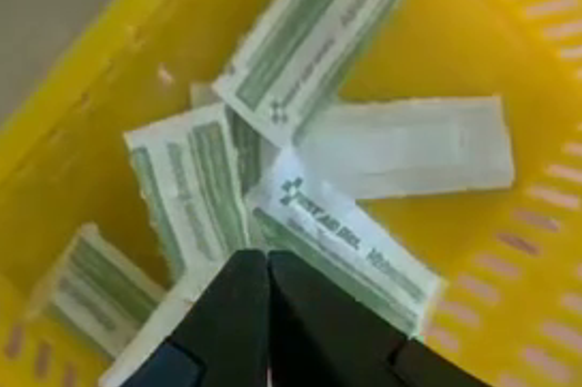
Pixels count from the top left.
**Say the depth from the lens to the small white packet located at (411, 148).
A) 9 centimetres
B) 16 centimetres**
B

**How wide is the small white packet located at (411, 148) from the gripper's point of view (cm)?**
2 centimetres

